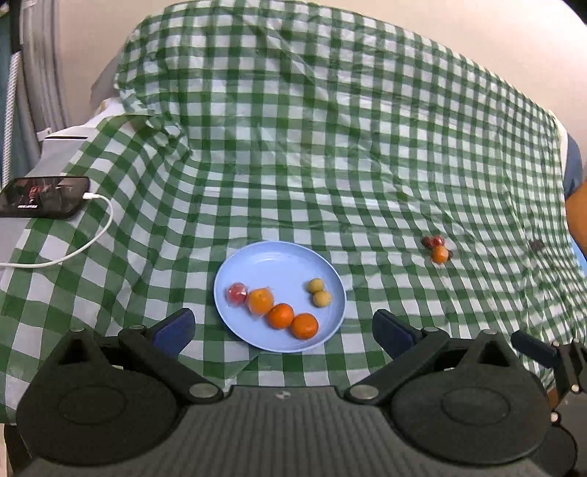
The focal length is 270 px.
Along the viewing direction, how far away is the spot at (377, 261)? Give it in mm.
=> 507 mm
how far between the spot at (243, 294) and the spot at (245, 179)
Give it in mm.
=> 324 mm
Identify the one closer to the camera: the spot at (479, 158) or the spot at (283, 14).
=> The spot at (283, 14)
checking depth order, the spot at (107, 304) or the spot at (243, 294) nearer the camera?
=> The spot at (107, 304)
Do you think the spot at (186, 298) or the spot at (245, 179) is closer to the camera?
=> The spot at (186, 298)
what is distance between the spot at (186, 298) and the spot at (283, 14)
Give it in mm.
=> 652 mm
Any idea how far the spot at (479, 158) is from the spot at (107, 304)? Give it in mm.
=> 1002 mm
